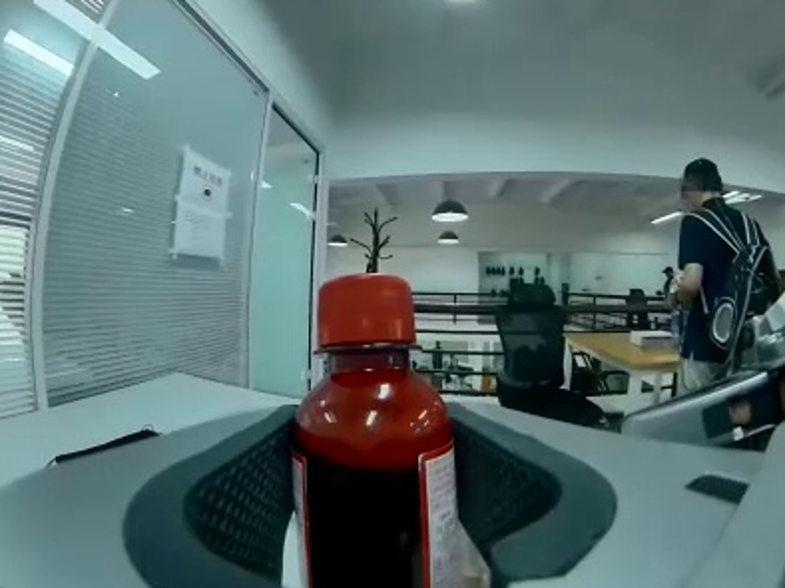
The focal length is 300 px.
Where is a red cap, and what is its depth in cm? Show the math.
Pixel: (359, 307)
Endpoints: (363, 277), (367, 344)
Size in pixels = sqrt((367 - 363)^2 + (344 - 277)^2) = 67 px
True size ≈ 1.8 cm
Distance = focal length * true size / size in pixels = 300 * 1.8 / 67 = 8.1 cm
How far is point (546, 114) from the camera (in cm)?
225.1
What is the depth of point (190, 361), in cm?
116.5
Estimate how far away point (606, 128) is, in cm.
209.5
